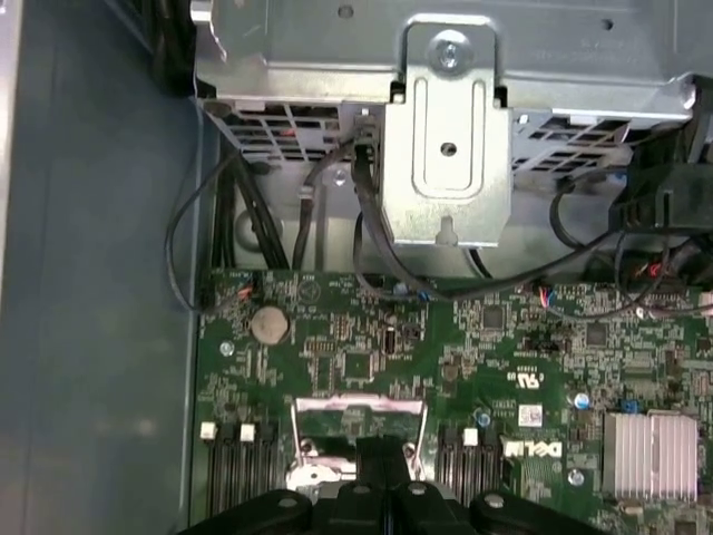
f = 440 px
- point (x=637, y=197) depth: 7.2 inches.
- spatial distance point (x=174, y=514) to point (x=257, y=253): 5.7 inches.
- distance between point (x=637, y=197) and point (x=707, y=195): 0.9 inches.
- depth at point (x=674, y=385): 9.5 inches.
